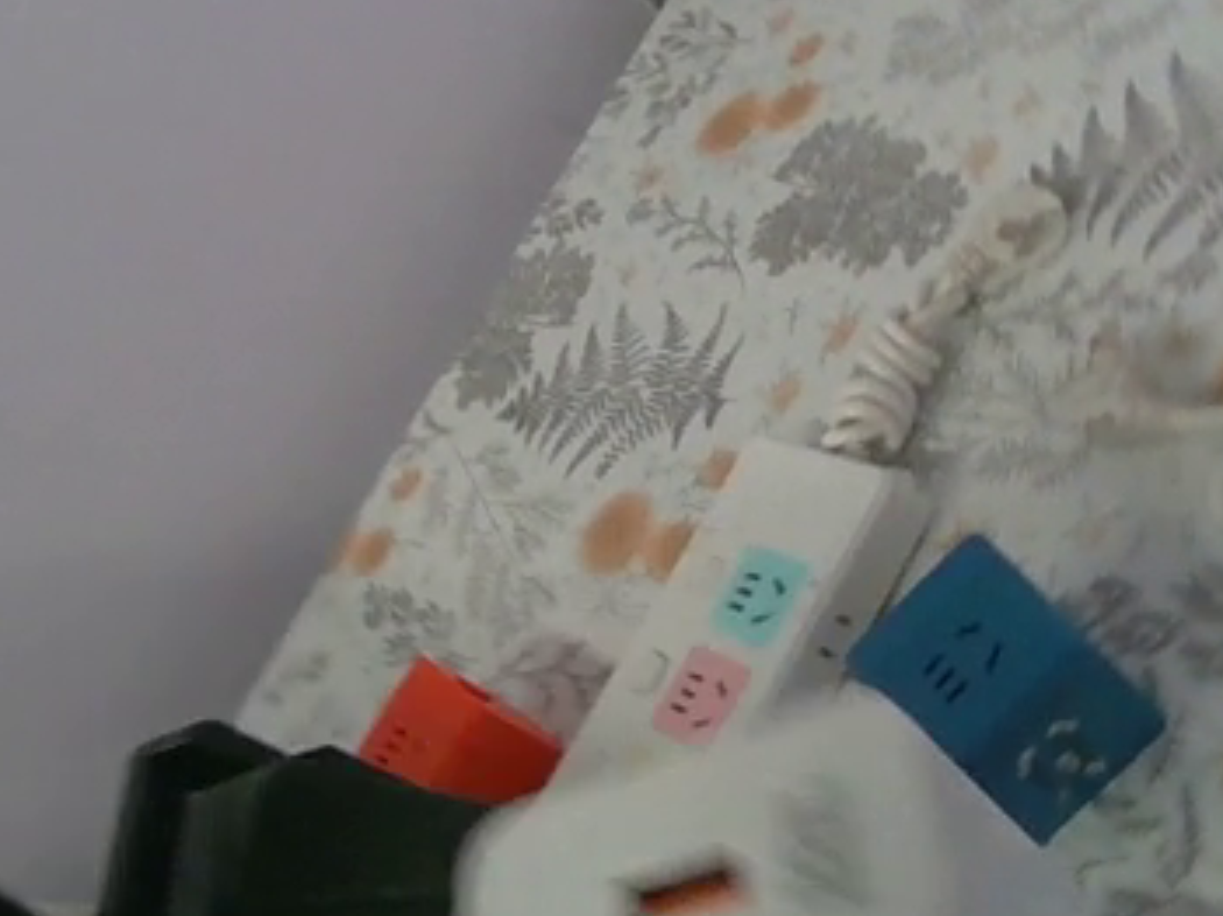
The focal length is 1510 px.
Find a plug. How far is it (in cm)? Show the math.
Pixel: (973, 652)
Edge pixels: (906, 594), (1105, 785)
Size in pixels = sqrt((1105 - 906)^2 + (785 - 594)^2) = 276 px
Actual size ≈ 8.0 cm
Depth = focal length * actual size / size in pixels = 1510 * 8.0 / 276 = 43.8 cm
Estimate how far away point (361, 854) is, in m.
0.187
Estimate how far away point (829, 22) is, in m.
0.769
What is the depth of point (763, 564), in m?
0.547
